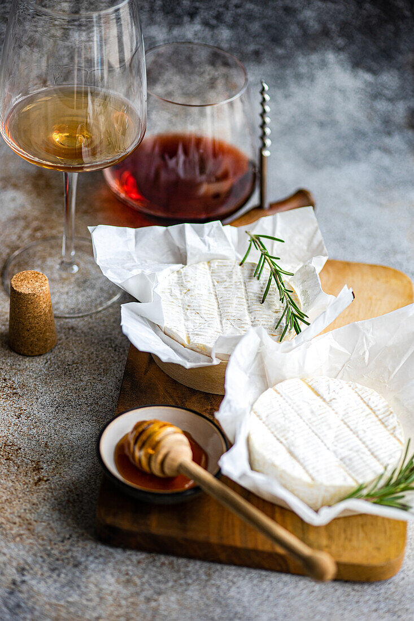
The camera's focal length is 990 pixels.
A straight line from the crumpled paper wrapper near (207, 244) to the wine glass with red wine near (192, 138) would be 9cm long.
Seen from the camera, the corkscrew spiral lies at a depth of 78cm.
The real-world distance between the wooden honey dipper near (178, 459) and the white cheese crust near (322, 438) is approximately 9cm.
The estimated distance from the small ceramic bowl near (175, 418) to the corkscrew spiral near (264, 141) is 28cm.
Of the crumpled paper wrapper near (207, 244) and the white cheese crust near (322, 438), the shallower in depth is the white cheese crust.
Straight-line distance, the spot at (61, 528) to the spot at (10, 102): 28cm.
